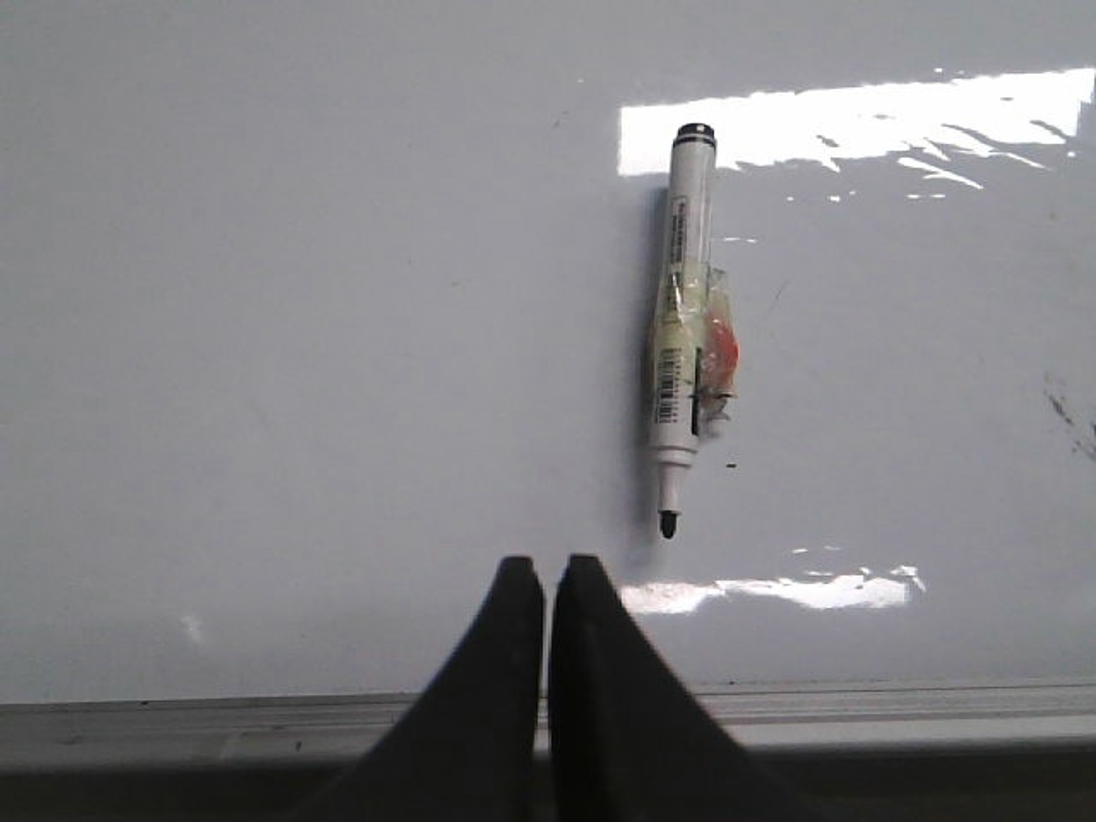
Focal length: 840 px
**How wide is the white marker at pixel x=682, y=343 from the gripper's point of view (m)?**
0.015 m

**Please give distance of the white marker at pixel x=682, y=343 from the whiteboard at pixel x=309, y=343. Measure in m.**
0.125 m

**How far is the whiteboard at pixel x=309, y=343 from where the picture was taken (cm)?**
28.7 cm

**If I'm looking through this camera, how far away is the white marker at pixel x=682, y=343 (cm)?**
26.2 cm

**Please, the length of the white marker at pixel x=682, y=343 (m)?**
0.135 m

